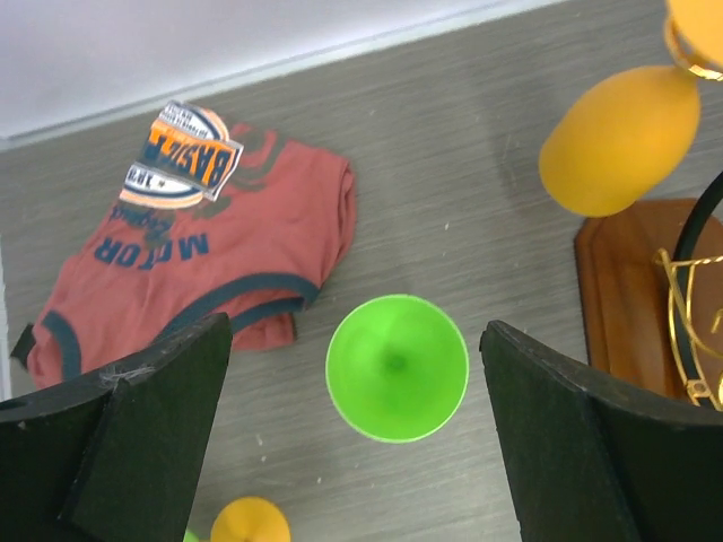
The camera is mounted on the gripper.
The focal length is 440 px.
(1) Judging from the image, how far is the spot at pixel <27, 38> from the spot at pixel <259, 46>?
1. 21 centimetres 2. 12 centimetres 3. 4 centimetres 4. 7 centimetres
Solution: 1
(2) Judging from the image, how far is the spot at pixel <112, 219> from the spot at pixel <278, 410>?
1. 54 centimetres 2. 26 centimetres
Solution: 2
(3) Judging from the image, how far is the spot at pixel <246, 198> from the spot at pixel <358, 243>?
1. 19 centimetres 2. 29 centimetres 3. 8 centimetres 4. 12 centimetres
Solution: 4
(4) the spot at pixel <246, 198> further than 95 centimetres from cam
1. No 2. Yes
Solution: 1
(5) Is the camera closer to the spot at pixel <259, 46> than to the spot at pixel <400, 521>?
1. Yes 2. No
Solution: 2
